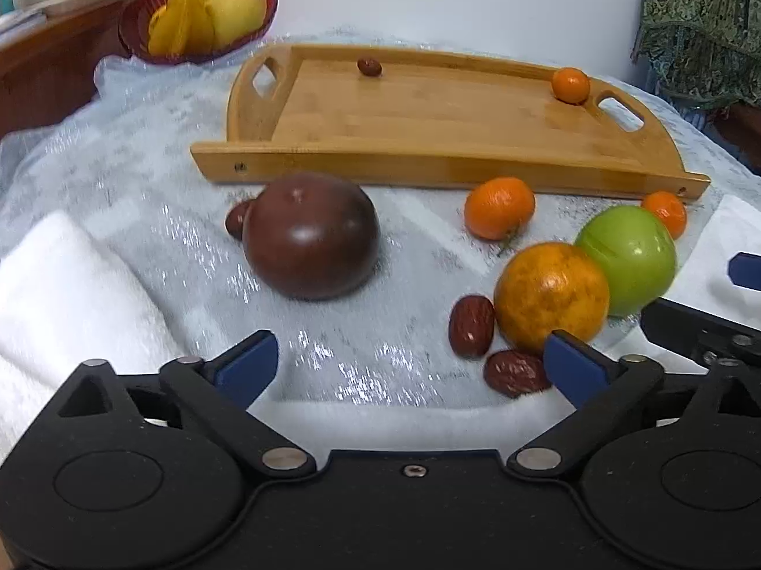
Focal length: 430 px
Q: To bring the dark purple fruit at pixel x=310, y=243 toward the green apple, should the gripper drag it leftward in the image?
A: no
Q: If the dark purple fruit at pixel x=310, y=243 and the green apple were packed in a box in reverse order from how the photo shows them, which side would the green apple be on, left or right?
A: left
